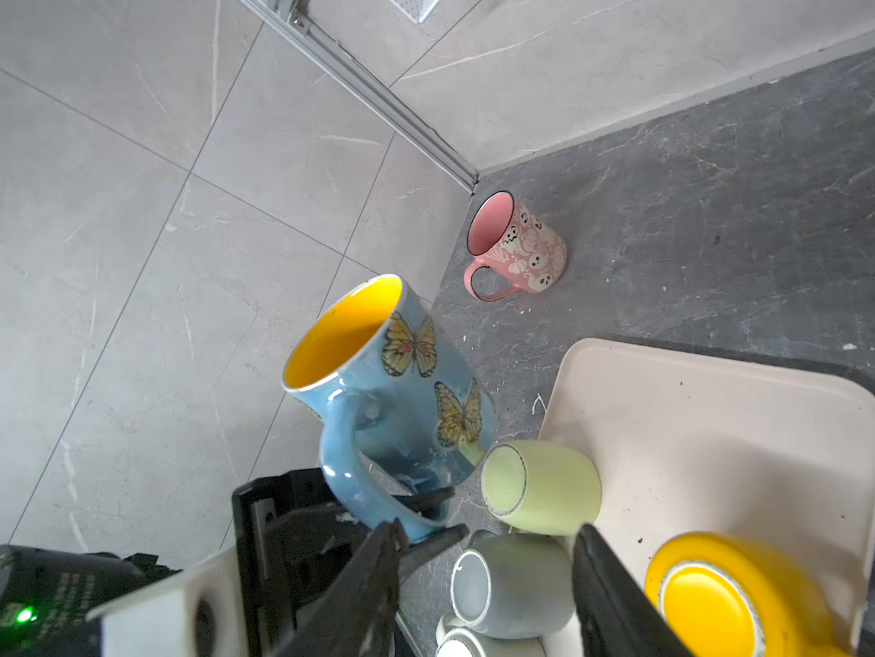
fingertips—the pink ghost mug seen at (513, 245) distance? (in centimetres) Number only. 38.6
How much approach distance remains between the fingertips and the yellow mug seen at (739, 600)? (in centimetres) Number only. 4.9
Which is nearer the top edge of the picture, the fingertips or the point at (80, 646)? the fingertips
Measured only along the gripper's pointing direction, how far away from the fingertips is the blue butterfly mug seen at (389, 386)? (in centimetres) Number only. 9.1
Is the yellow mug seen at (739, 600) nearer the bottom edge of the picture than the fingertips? yes
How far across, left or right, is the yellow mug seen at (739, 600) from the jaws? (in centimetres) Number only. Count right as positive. 13.5
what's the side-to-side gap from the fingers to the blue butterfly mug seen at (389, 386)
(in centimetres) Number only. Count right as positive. -4.5
